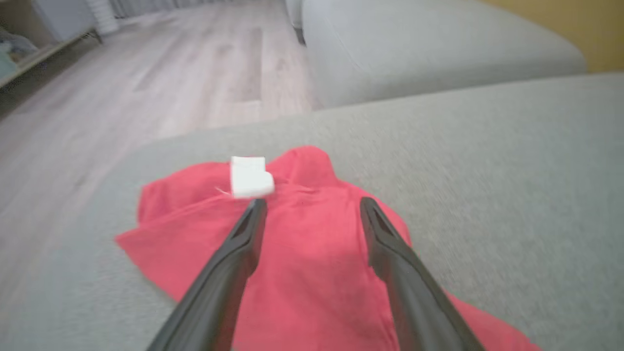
Estimate the distance between the camera and pixel <173, 187>. Answer in millimeters. No need to be exact. Write numbers in words. one hundred sixty-seven millimetres
Work out whether pixel <128, 126> or pixel <543, 44> is the more distant one. pixel <128, 126>
Could you check which is nearer to the camera, pixel <344, 200> or pixel <242, 59>? pixel <344, 200>
